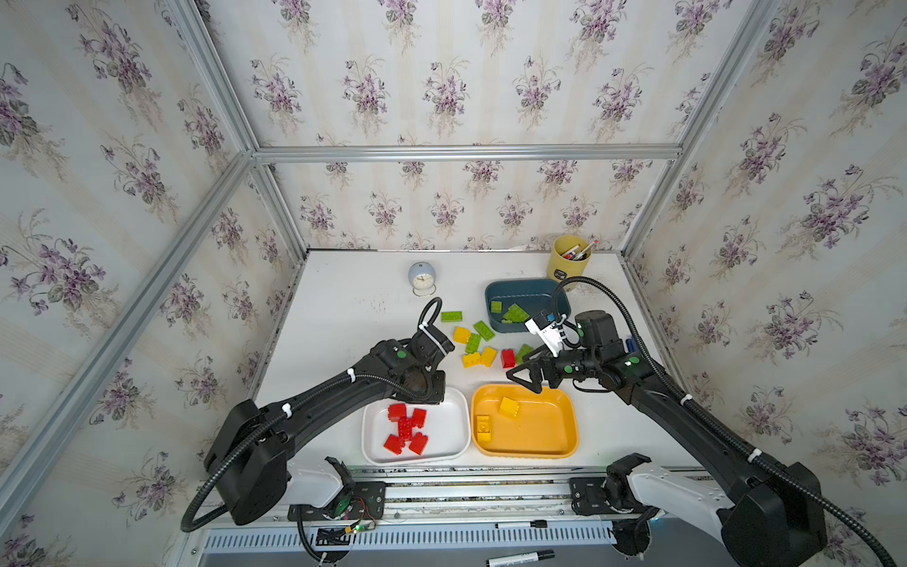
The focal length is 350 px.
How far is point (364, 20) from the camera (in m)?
0.802
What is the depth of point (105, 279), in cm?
57.2
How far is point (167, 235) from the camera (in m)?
0.711
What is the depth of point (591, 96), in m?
0.918
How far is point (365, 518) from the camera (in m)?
0.715
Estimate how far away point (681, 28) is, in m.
0.797
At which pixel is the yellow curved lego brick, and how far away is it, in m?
(483, 419), 0.845 m
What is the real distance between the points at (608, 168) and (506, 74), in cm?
42.6
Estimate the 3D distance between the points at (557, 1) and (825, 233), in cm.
72.6
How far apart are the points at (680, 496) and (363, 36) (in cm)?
112.0
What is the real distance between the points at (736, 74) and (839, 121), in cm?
28.8
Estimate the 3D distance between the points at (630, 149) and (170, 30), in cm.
113.9
